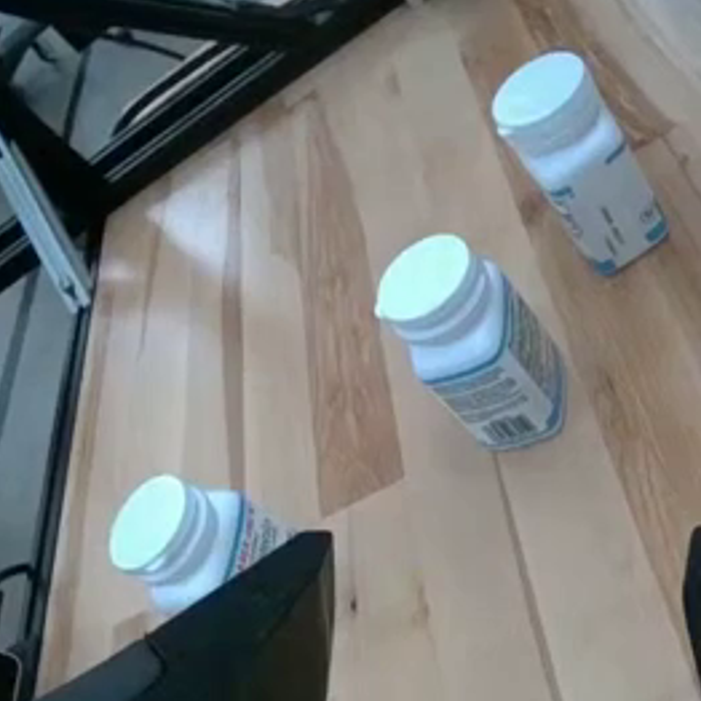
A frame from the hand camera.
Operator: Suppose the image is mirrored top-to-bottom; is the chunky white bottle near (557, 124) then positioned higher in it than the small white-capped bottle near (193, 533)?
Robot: no
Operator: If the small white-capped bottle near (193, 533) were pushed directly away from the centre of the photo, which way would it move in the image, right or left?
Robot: left
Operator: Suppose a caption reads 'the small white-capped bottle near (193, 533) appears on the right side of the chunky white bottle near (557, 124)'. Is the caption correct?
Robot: no
